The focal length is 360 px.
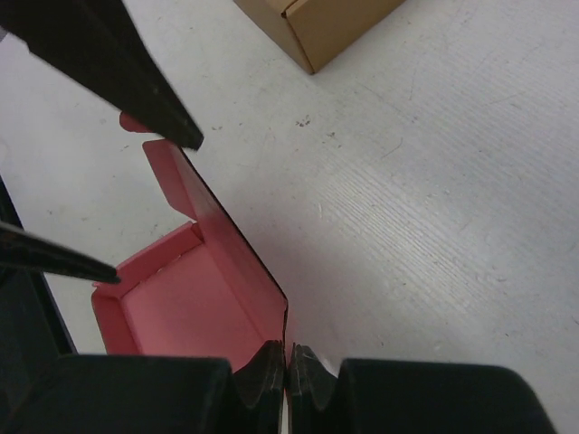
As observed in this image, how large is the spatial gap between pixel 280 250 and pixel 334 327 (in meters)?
0.060

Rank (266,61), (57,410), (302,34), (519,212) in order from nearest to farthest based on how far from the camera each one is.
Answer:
(57,410) < (519,212) < (302,34) < (266,61)

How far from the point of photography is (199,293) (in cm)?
24.2

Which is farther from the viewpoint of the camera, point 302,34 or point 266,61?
point 266,61

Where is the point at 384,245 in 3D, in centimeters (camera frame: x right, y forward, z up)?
(5.8, 21.6, -1.8)

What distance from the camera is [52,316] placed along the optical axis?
29.9 centimetres

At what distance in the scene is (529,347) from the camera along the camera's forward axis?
17.9 cm

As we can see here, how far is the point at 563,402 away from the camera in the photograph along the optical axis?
0.170 metres

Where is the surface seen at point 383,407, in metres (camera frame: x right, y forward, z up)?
(0.009, 0.032, -0.017)

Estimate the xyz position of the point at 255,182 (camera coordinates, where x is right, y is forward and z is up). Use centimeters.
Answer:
(-2.3, 25.7, 2.4)

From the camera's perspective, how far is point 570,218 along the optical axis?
0.185 metres

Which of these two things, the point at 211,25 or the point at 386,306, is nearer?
the point at 386,306

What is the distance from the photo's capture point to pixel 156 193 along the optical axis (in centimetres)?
28.8

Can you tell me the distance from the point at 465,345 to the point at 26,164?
1.368 feet

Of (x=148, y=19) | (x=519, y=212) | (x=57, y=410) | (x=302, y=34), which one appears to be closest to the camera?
(x=57, y=410)

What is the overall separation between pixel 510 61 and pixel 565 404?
0.189 m

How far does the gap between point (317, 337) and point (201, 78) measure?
22.6 centimetres

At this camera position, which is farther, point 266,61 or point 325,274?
point 266,61

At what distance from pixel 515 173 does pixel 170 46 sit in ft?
0.965

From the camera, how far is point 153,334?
24.4 cm

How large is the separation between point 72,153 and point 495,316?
366 mm

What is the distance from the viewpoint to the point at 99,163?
0.320 m

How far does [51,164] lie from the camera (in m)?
0.344
